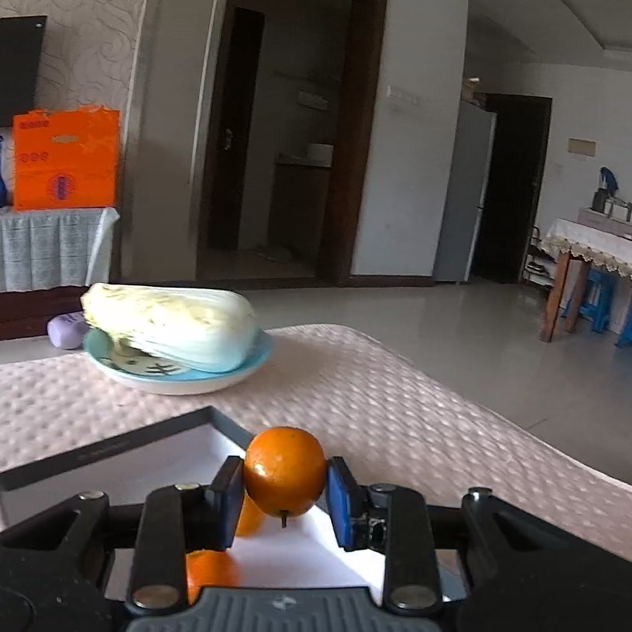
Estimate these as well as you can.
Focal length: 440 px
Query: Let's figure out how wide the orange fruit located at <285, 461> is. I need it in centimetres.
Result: That'd be about 2.9cm.
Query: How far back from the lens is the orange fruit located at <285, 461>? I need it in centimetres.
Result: About 13.7cm.
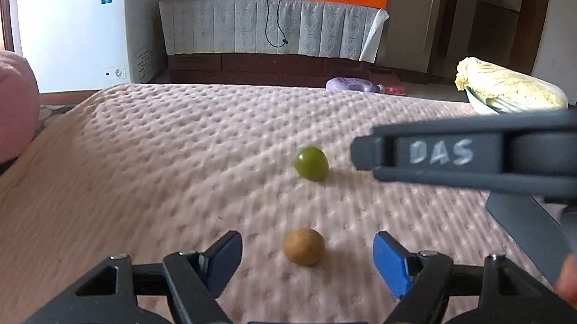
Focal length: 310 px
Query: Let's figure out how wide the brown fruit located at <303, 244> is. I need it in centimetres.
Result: That'd be about 2.5cm.
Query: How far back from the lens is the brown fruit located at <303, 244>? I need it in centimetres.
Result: About 17.9cm.
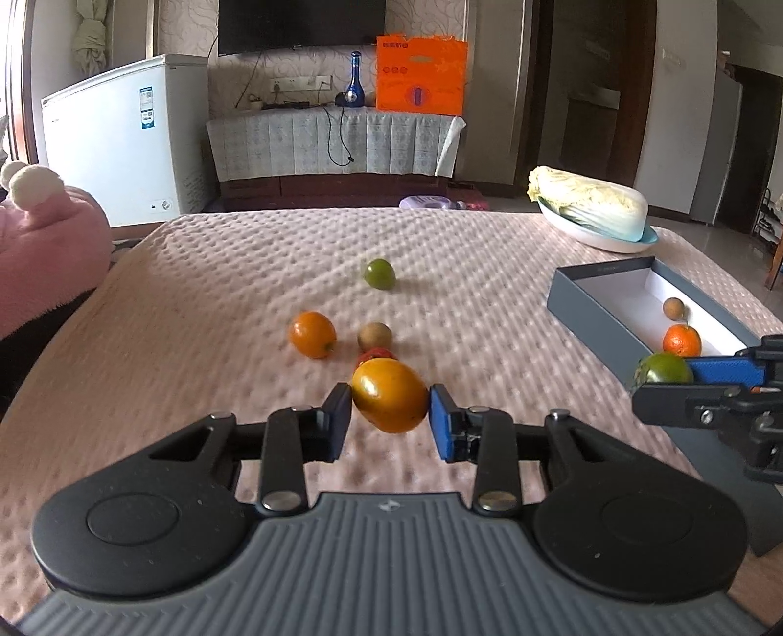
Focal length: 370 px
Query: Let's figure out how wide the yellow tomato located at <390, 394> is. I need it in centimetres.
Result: That'd be about 3.6cm.
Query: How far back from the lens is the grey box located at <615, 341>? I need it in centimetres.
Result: About 24.1cm.
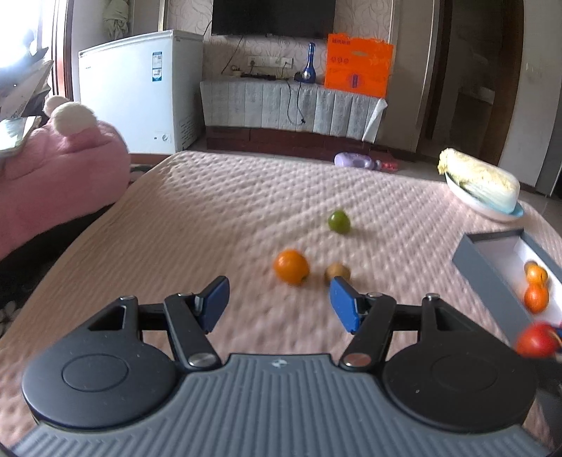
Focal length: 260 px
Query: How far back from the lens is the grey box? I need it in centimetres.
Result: About 21.0cm.
